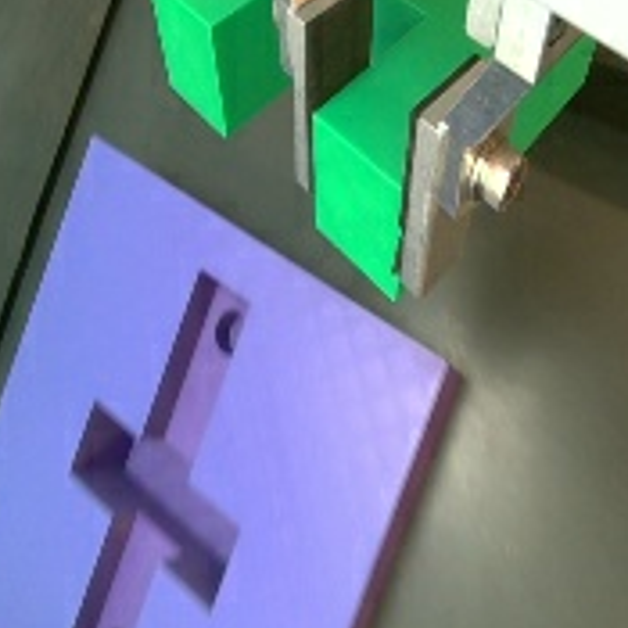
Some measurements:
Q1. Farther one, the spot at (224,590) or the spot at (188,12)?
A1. the spot at (224,590)

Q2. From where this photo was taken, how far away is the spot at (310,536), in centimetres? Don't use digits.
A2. twenty-six centimetres

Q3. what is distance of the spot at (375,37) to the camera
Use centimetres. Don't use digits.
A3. eighteen centimetres

